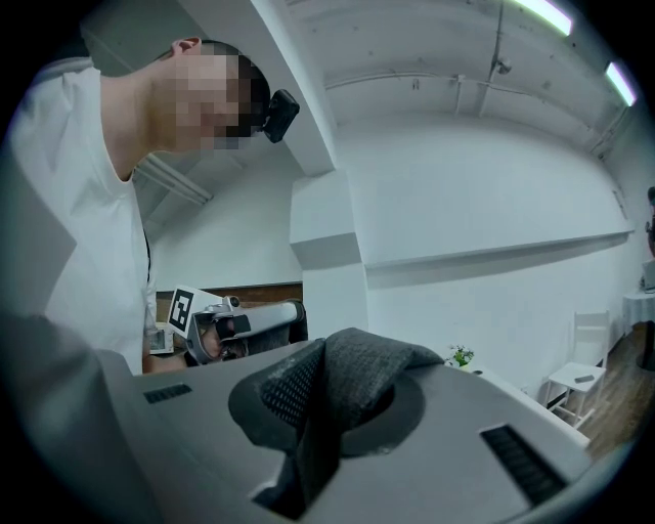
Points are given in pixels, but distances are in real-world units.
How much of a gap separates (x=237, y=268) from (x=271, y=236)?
1.571 ft

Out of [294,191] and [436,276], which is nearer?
[436,276]

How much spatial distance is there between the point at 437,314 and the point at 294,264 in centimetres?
107.4

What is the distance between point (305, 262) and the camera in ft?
3.344

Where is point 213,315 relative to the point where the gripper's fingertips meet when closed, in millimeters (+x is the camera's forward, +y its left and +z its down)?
(52, 134, 11)

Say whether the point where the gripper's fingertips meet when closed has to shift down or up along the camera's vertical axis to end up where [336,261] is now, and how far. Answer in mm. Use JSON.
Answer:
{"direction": "up", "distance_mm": 64}

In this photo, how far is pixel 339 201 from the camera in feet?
2.995

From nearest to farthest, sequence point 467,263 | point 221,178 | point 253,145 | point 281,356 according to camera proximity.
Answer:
point 281,356
point 467,263
point 253,145
point 221,178

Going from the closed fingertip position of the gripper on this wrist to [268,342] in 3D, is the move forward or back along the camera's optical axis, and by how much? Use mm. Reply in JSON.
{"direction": "forward", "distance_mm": 51}

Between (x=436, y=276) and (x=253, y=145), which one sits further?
(x=253, y=145)

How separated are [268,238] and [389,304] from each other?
43.90 inches

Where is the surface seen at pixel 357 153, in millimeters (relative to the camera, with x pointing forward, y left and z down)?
(1202, -261, -987)

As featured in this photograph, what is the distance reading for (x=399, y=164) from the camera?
105.5 centimetres

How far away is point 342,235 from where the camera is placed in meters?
0.853

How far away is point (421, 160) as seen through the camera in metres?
1.010

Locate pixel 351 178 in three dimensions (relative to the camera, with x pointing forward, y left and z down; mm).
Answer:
(1146, -185, -681)

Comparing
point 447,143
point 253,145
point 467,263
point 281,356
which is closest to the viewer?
point 281,356

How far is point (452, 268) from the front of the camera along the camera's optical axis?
89.0 centimetres

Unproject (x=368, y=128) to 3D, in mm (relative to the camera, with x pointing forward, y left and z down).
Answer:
(1259, -413, -1377)

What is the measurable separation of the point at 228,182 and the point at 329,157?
1.743 m

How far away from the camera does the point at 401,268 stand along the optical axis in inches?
39.42

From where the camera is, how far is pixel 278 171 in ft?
4.950

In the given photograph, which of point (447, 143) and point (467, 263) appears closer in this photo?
point (467, 263)

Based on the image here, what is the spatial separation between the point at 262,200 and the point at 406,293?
1569 mm

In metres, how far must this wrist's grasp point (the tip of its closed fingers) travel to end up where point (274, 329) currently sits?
0.080

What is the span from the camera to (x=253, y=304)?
1.369 meters

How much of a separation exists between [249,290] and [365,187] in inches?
54.57
